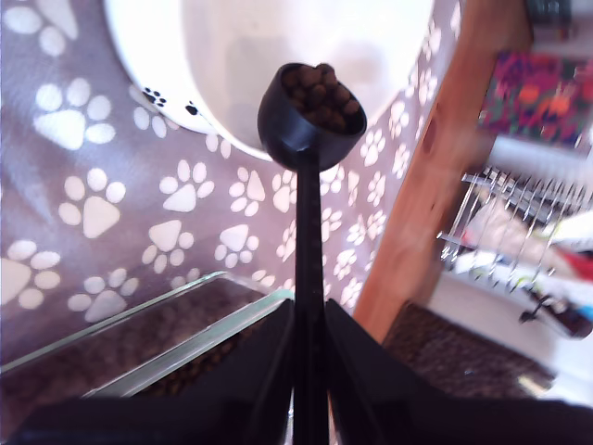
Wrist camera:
Query: Does the camera see the spot at pixel (x=254, y=418) from a shorter distance than the spot at pixel (x=384, y=169)? Answer yes or no.
Result: yes
Query: is the spot at pixel (x=468, y=44) further away than 30 centimetres from cam
Answer yes or no.
Result: yes
Query: In this picture, how far from the camera is the spot at pixel (x=518, y=91)? Measure in centimeters. Digits only.
Result: 52.2
Query: What is the depth value of the spot at pixel (x=457, y=150)? Measure in centimeters. Digits only.
Result: 53.6
